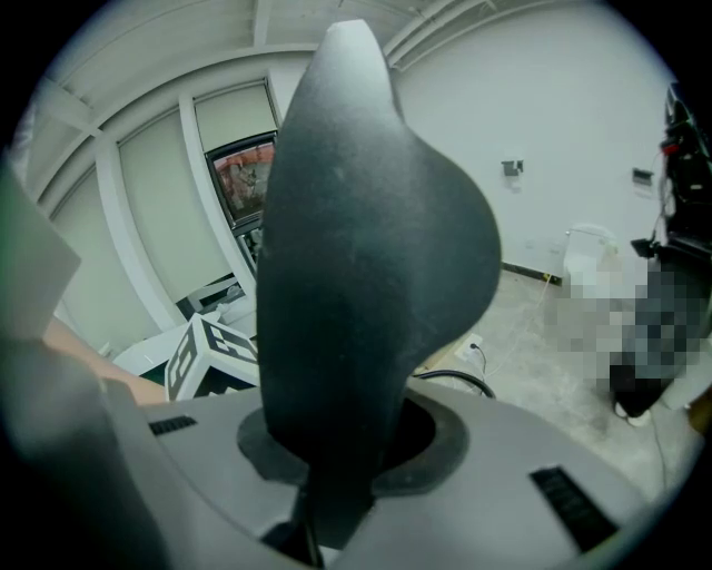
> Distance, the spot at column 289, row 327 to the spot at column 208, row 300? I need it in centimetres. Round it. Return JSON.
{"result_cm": 225}
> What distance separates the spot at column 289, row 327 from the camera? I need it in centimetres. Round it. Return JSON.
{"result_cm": 5}
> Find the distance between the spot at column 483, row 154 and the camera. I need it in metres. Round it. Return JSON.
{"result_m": 1.13}
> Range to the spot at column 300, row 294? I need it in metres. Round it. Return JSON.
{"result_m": 0.05}
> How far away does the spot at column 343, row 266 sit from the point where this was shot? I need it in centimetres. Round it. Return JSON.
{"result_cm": 5}
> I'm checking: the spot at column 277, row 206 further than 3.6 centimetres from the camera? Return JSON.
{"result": true}
